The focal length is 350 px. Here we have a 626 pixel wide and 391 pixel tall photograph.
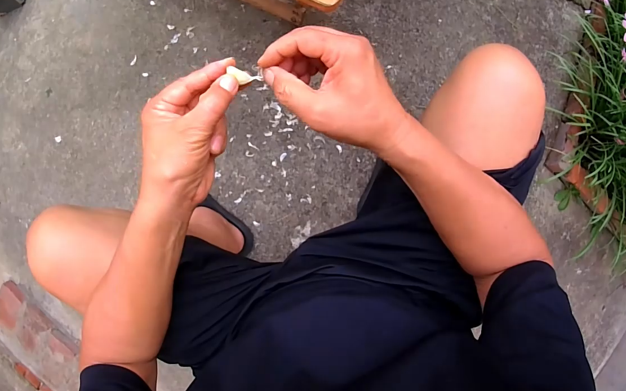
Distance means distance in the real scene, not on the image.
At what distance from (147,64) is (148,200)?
646mm

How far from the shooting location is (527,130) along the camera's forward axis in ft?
1.098

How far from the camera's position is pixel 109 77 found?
2.508 ft

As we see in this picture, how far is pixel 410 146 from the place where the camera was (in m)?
0.290

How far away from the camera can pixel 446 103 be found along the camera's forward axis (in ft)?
1.247

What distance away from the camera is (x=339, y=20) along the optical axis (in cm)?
75.9

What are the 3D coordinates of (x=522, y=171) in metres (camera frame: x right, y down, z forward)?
(0.244, -0.023, 0.348)

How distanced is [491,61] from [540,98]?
0.076m

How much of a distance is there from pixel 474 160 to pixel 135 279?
375 millimetres

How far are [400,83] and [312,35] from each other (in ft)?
1.877

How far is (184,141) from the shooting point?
0.899 ft

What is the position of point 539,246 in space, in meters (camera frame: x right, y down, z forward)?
(0.245, 0.058, 0.311)

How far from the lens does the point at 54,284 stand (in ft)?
1.049

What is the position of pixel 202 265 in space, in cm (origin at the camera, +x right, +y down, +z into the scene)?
(-14.7, 9.7, 44.6)

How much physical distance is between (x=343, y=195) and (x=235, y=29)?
0.477m

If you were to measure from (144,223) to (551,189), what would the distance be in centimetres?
97.3

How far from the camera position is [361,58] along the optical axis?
261mm

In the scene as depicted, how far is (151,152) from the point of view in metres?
0.274
